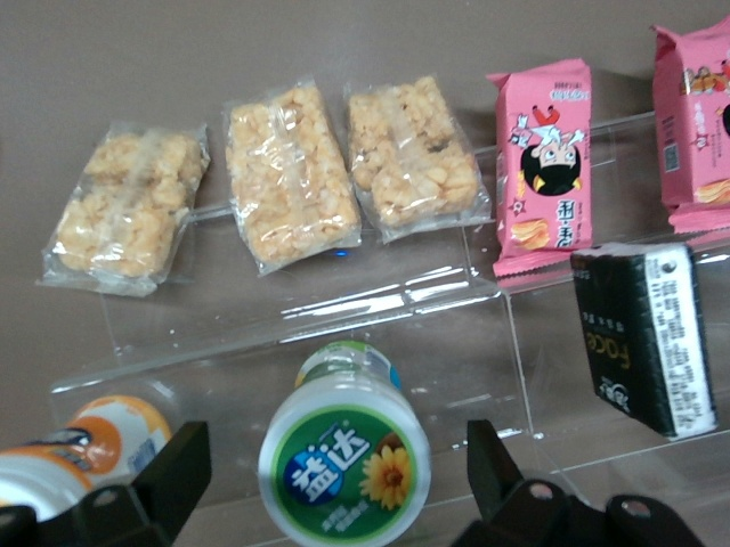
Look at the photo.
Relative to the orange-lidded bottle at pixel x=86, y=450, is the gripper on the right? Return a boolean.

true

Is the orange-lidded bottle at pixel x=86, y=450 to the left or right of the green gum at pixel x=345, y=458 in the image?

left

